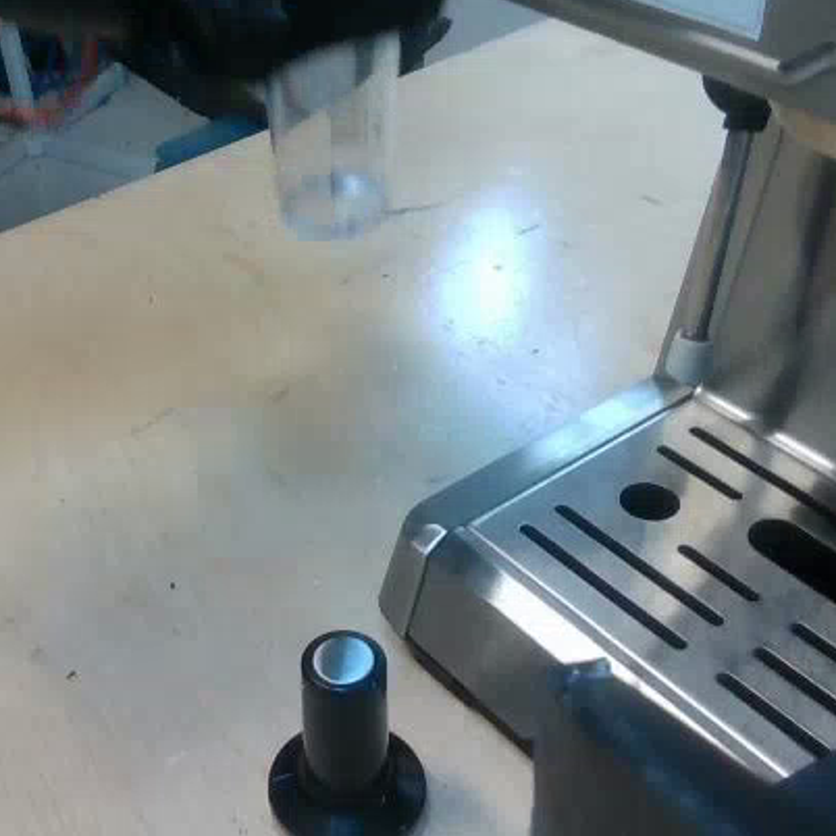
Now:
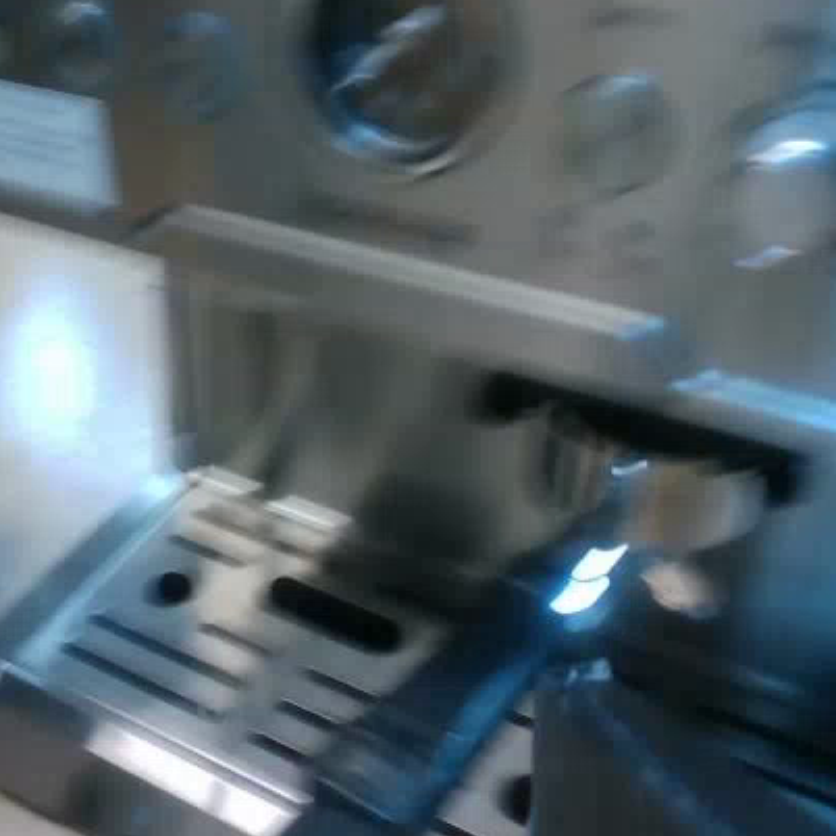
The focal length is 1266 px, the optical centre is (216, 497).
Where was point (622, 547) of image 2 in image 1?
out of view
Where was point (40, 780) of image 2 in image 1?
[466, 655]
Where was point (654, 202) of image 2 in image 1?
out of view
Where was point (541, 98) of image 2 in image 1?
out of view
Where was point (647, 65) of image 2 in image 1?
out of view
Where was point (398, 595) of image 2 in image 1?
out of view
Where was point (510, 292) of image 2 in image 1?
out of view
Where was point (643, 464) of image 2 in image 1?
out of view
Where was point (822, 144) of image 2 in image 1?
out of view
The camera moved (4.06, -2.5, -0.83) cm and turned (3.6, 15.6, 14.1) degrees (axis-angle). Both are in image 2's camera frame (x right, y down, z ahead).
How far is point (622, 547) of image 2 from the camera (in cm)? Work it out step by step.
In image 1: out of view, so can't triangulate
Depth ≈ 30.4 cm
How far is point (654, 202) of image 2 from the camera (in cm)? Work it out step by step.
In image 1: out of view, so can't triangulate
Depth ≈ 20.7 cm
